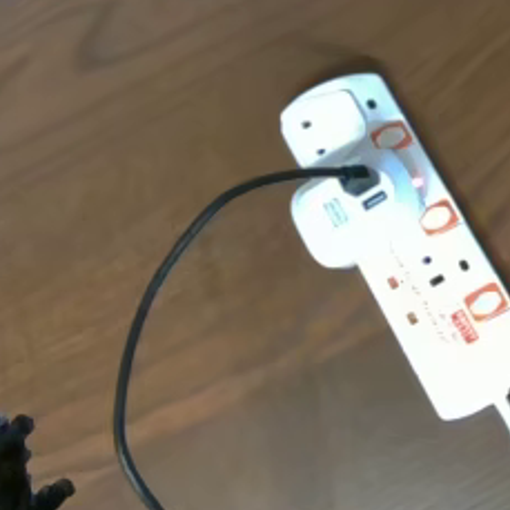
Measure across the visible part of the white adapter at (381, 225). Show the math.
Real size ≈ 20.5 cm
Edges: (305, 95), (488, 406)
Apparent size = √((488 - 305)² + (406 - 95)²) = 361 px
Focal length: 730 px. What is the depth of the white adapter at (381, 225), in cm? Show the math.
Distance = focal length × real size / apparent size = 730 × 20.5 / 361 = 41.5 cm
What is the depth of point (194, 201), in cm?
46.7
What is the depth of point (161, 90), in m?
0.484
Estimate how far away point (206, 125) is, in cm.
47.3
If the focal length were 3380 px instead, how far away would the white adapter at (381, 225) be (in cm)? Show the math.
Distance = focal length × real size / apparent size = 3380 × 20.5 / 361 = 191.9 cm
